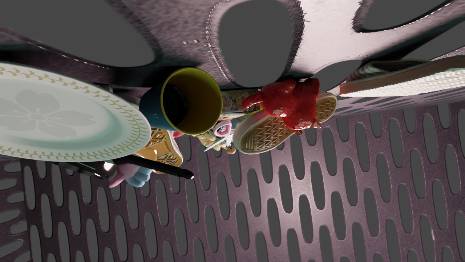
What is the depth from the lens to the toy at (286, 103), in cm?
55.5
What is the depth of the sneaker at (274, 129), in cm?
66.0
